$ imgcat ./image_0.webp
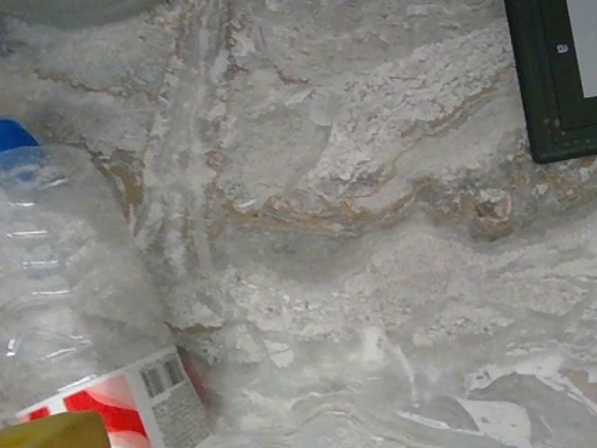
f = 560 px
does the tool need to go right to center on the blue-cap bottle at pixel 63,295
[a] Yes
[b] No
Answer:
[b] No
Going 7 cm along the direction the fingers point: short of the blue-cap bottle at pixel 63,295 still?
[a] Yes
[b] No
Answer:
[a] Yes
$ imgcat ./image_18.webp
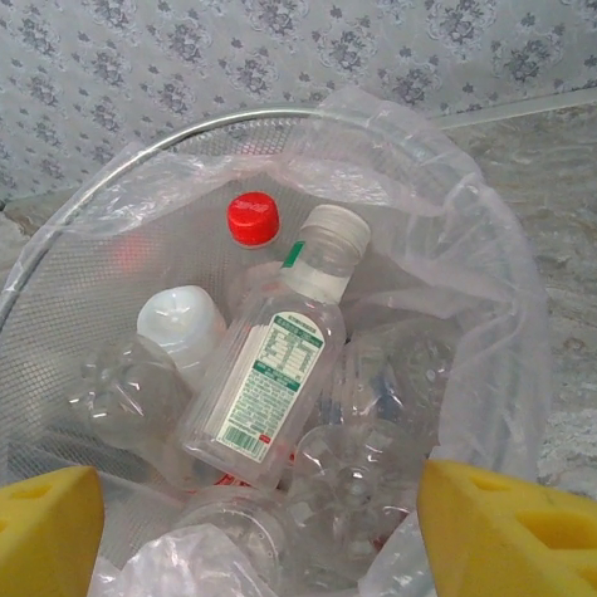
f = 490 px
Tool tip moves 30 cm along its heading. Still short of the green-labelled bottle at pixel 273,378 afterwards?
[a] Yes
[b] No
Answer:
[b] No
